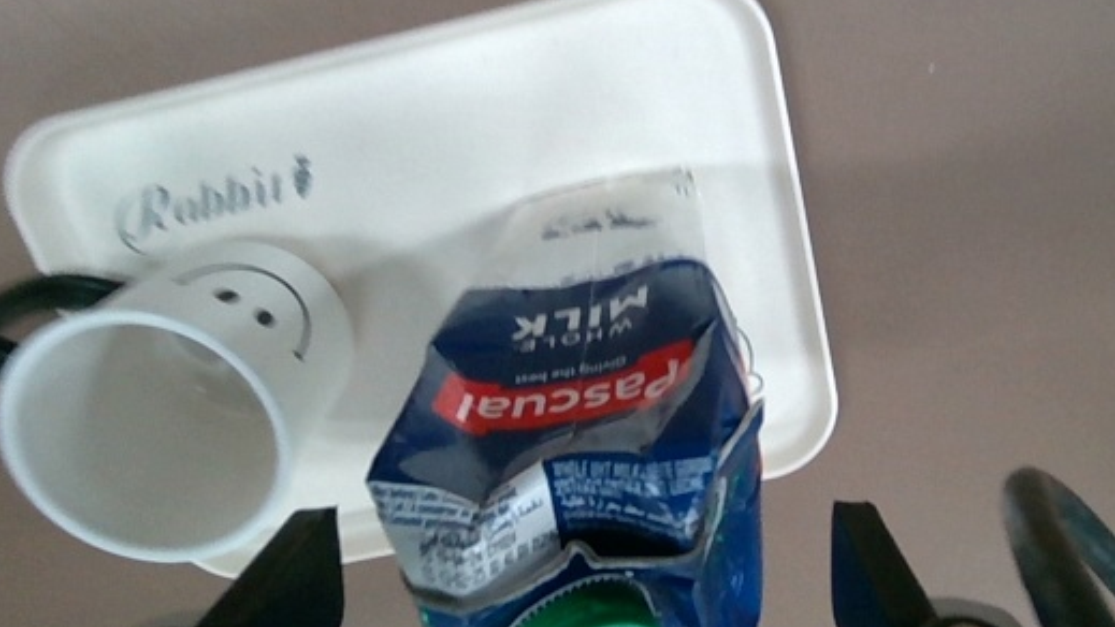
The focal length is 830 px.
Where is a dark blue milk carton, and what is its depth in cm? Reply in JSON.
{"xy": [566, 469], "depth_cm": 15.5}
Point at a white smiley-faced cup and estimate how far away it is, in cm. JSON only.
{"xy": [160, 411], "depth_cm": 32.5}
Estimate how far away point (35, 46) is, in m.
0.316
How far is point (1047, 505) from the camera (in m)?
0.118
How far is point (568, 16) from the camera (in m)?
0.311
